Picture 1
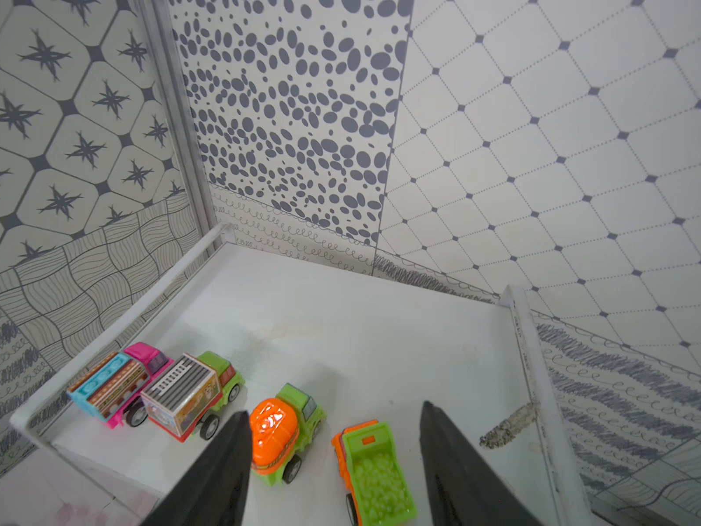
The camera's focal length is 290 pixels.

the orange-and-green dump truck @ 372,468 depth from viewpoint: 14.7 cm.
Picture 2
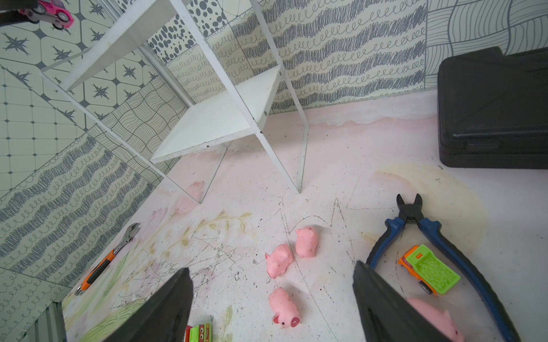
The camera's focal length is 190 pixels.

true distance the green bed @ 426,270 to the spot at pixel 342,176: 18.0 cm.
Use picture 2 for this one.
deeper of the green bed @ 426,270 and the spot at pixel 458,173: The spot at pixel 458,173.
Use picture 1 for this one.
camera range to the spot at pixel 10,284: 38.1 cm.
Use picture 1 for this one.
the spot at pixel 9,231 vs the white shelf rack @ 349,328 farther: The spot at pixel 9,231.
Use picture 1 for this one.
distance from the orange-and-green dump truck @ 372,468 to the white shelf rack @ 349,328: 10.6 cm.
